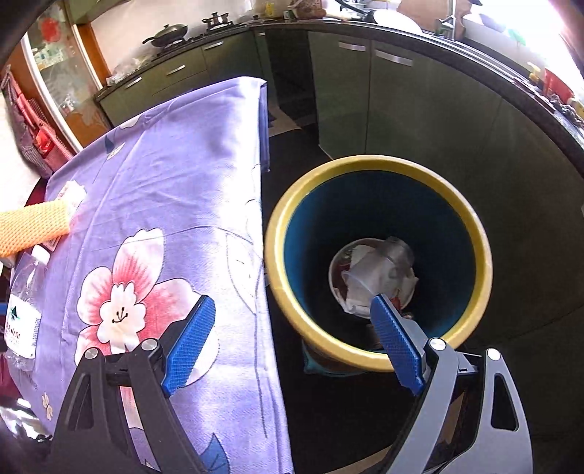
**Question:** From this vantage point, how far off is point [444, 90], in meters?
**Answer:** 0.318 m

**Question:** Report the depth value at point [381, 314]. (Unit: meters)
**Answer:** 0.098 m

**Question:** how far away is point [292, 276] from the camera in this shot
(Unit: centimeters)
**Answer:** 22.0 cm

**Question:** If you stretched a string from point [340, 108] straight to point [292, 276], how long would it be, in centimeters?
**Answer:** 82.2 cm

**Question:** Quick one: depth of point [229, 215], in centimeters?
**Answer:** 17.7 cm

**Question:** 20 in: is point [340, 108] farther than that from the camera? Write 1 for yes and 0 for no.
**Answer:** 1

